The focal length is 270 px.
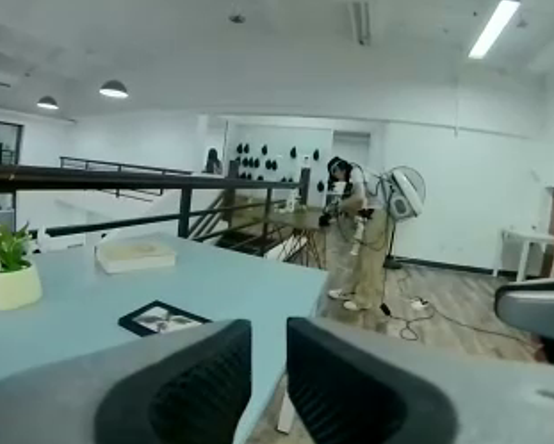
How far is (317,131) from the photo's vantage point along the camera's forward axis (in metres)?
5.361

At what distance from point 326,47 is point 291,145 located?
2256 millimetres

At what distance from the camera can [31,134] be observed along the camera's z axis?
4.348 metres

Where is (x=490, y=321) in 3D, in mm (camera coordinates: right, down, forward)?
(2024, 1004, 2140)

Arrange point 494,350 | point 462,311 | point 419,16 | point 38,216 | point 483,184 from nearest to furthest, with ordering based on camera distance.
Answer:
point 494,350, point 462,311, point 419,16, point 483,184, point 38,216

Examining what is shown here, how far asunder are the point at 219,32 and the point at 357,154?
328.4 cm

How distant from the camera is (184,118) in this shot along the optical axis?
15.075 feet

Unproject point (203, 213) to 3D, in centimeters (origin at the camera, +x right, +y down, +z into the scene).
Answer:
(-48.0, -5.4, 173.0)

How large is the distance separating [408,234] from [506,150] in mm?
2073

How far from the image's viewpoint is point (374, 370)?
0.068m

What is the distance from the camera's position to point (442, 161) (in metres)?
3.663

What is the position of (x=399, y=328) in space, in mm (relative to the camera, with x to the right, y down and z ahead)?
(980, 876, 2016)

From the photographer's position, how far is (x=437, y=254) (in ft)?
12.431

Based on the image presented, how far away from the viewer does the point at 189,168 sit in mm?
4762

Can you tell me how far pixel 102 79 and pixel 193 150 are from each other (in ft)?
8.537

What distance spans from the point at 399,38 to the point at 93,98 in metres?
5.897

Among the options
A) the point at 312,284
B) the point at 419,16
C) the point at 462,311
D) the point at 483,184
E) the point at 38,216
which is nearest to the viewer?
the point at 312,284

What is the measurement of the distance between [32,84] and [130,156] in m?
2.739

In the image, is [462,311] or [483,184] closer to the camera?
[462,311]

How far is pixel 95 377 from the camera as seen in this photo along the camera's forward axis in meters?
0.058

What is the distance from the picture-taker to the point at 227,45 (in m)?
3.943

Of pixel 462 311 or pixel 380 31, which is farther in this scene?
pixel 380 31

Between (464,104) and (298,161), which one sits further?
(298,161)
